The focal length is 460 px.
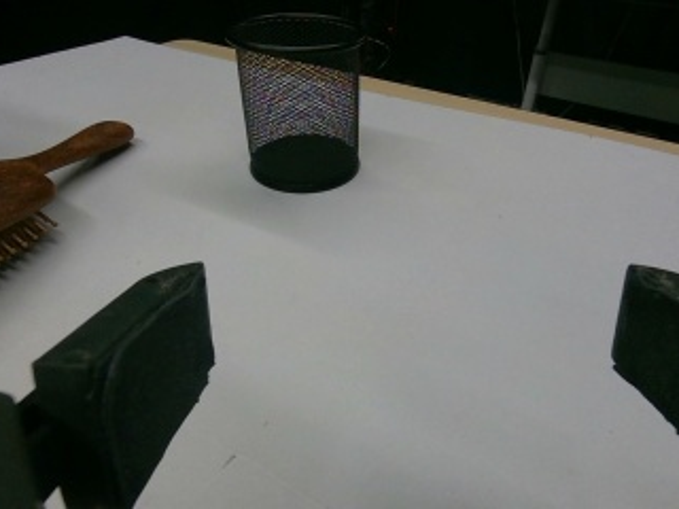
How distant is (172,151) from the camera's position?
37.9 cm

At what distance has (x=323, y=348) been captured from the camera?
220 mm

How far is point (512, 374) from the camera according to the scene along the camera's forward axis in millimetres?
206

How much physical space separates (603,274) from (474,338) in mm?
99

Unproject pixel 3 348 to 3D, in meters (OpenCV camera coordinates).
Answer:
(-0.156, 0.044, 0.224)

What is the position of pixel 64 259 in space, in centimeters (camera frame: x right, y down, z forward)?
(-15.7, 0.3, 27.5)

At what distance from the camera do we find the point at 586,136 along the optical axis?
0.40m

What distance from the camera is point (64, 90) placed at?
1.585 ft

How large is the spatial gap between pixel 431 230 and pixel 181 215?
0.16m

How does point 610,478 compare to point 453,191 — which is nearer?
point 610,478

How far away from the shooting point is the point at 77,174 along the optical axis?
35.1 centimetres

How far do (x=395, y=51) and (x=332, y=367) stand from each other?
208.9 centimetres

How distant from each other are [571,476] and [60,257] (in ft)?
0.93

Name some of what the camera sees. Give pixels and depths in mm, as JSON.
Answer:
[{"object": "cup", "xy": [302, 100], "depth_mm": 289}]

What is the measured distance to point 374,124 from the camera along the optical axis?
1.380 feet

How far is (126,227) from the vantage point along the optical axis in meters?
0.30

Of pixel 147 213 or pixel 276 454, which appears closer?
pixel 276 454

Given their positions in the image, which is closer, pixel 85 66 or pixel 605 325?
pixel 605 325
